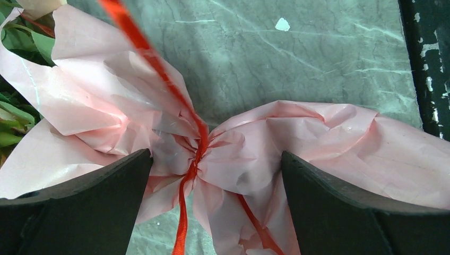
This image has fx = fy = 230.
How far is the paper at pixel column 105, row 103 from my fingertips?
=> roughly 0.078 m
